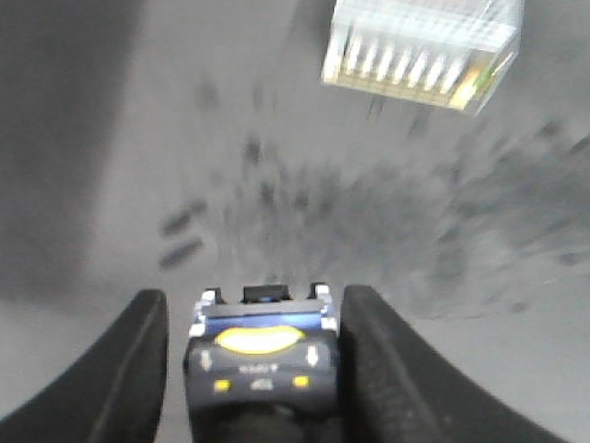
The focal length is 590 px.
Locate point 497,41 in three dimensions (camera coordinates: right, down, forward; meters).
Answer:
(0.111, -0.100, 0.328)

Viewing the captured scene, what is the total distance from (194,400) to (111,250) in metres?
0.239

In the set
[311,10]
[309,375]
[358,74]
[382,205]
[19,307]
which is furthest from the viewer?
[311,10]

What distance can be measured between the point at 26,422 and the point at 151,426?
3.2 cm

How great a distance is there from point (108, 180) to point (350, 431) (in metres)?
0.279

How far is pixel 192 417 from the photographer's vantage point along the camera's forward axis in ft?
0.248

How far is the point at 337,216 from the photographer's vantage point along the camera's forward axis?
1.054ft

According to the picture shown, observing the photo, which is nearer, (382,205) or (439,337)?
(439,337)

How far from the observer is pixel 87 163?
330mm

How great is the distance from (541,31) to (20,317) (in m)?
0.354

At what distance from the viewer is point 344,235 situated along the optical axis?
12.45 inches

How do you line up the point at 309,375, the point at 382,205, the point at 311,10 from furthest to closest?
the point at 311,10, the point at 382,205, the point at 309,375

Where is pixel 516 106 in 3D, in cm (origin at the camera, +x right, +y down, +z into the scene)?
(13.2, -6.9, 35.8)

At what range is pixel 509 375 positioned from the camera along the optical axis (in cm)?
28.9

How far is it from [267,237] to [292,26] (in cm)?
15.3

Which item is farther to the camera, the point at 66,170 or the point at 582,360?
the point at 66,170

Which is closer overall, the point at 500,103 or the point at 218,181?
the point at 218,181

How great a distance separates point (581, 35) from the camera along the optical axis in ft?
1.266

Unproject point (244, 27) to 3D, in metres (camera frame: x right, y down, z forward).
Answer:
(-0.033, -0.127, 0.379)

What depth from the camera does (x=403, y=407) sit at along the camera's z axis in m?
0.078

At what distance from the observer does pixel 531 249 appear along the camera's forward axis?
31.7cm

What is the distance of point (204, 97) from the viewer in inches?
13.91

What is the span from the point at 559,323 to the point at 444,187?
0.286 feet
